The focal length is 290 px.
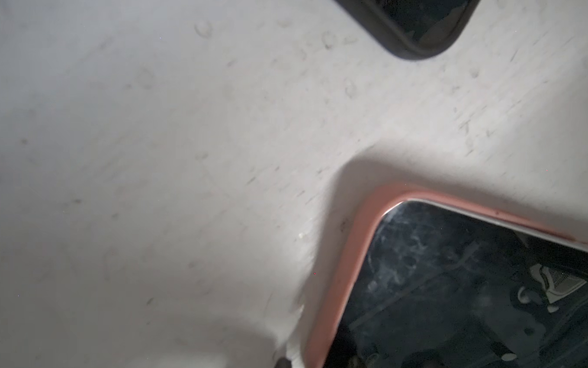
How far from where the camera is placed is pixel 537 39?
3.58 inches

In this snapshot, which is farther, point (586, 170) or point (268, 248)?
point (586, 170)

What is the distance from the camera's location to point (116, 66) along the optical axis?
70mm

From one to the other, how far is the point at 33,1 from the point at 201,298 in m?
0.073

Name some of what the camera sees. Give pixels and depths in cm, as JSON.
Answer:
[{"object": "pink case", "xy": [335, 297], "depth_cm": 8.6}]

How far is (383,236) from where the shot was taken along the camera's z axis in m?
0.080

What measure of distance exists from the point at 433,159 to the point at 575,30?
6.4cm

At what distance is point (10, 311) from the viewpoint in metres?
0.076

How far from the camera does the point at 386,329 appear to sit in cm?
9.0

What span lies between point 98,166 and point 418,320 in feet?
0.329

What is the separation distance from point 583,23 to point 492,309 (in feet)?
0.316

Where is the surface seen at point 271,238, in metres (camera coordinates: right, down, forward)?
(-0.006, 0.015, 0.086)

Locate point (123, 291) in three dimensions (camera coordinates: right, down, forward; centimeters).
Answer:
(-4.5, 2.7, 8.1)

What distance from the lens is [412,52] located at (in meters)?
0.078

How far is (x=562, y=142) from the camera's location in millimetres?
102

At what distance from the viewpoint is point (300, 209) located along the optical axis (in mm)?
86
